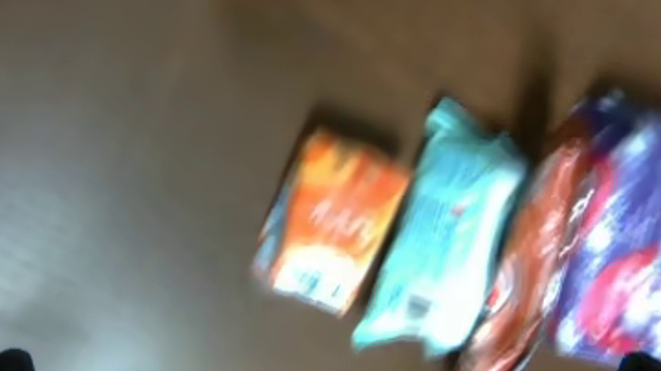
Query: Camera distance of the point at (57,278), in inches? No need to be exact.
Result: 11
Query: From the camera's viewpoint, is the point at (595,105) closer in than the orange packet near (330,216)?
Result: No
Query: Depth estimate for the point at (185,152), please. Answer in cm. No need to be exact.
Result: 29
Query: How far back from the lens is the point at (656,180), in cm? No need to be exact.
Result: 29
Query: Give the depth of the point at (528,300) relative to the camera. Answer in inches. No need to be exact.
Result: 12
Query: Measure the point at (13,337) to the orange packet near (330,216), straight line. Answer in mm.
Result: 166
